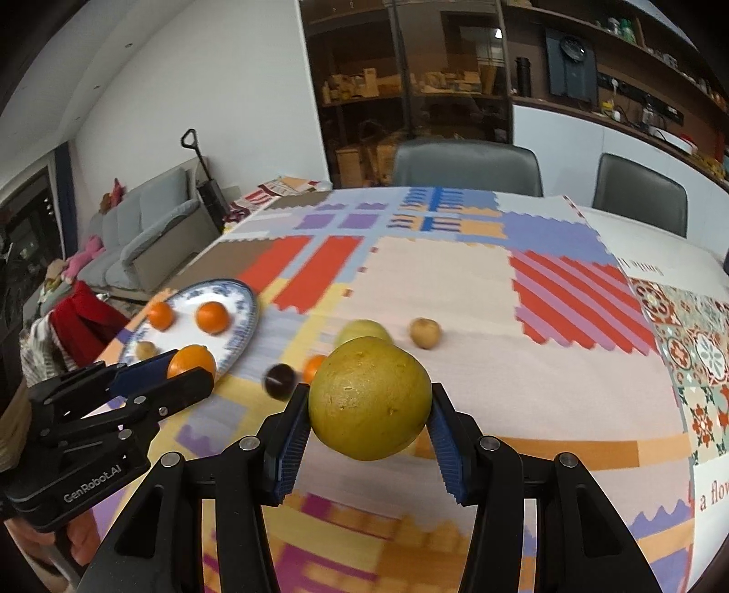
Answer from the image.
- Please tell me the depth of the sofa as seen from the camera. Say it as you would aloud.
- one hundred thirty-six centimetres
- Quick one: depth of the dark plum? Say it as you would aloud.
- twenty-one centimetres
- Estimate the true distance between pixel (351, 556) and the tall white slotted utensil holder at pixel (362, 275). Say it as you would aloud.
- not in the image
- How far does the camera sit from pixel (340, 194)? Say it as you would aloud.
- sixty-one centimetres
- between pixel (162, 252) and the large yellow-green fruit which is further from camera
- pixel (162, 252)
